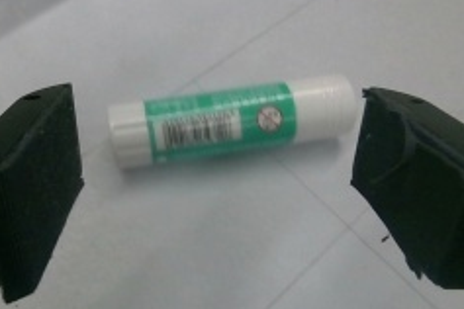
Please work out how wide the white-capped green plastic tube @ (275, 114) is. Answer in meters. Approx. 0.023 meters.
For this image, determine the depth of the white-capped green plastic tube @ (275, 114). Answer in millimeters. Approx. 162 millimeters.
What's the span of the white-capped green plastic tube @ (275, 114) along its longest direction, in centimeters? Approx. 9.5 centimeters.
